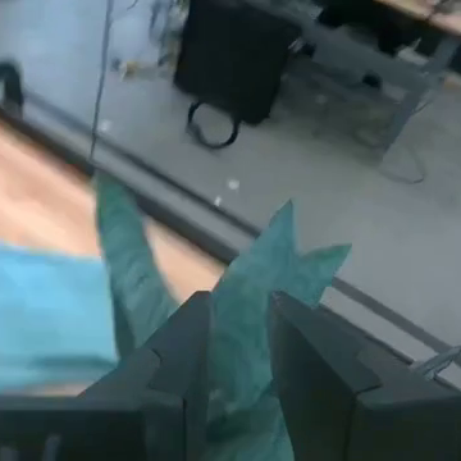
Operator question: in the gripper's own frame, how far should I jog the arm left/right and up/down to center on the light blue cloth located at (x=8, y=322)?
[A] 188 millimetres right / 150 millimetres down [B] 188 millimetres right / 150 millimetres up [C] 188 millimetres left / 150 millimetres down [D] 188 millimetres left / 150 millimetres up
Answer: C
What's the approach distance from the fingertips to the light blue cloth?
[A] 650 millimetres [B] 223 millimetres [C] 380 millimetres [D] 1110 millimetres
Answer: B
